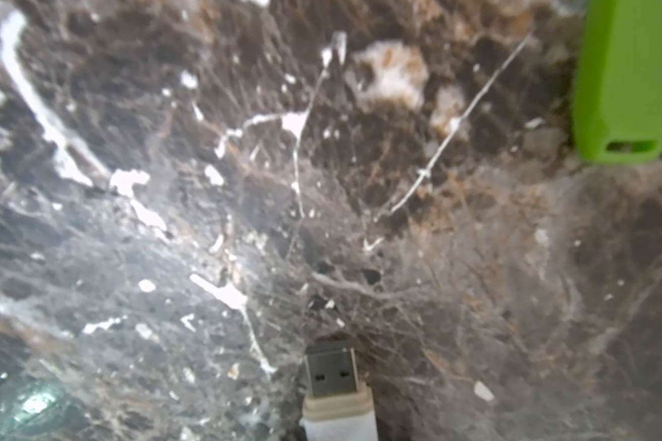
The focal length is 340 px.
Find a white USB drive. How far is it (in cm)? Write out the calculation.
Pixel: (338, 422)
Edges: (307, 438), (376, 429)
Span in pixels = √((376 − 307)² + (438 − 429)²) = 70 px
Physical span ≈ 1.8 cm
Depth = focal length × physical span / span in pixels = 340 × 1.8 / 70 = 8.7 cm
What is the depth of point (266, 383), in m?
0.09
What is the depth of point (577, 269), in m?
0.08
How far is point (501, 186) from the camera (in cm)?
7.8
